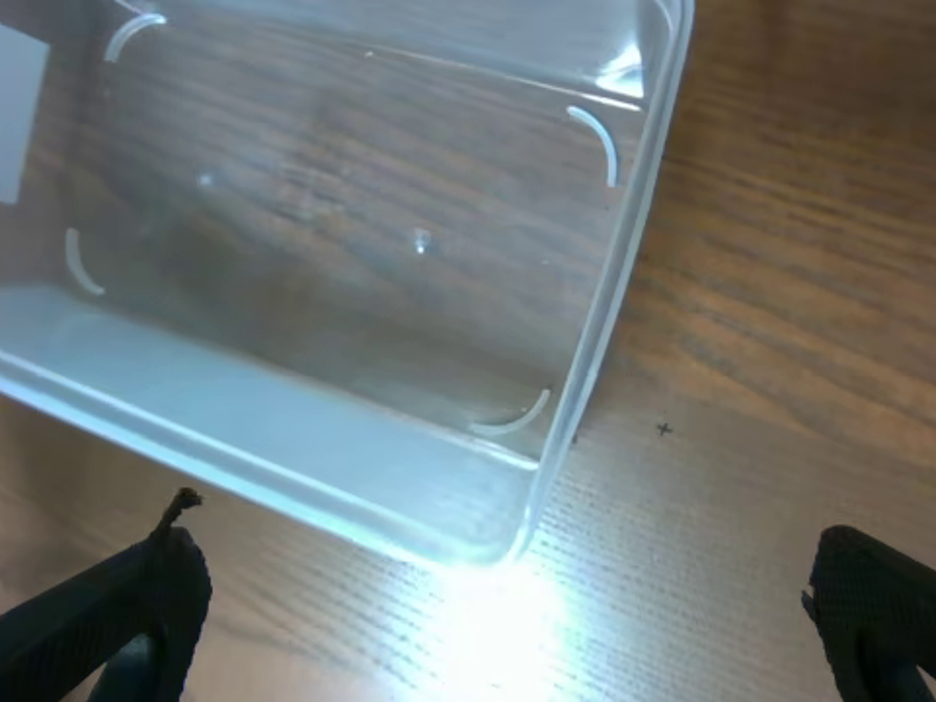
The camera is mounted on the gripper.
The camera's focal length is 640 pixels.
How far to the left or right of where the gripper is pointing is the container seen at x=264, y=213? Use mm. Answer in a sentence.
The off-center distance of the container from the gripper centerline is 118 mm left.

Teleop check — nudging the hand 450 mm forward, would it still be short of the container? Answer yes or no.
No

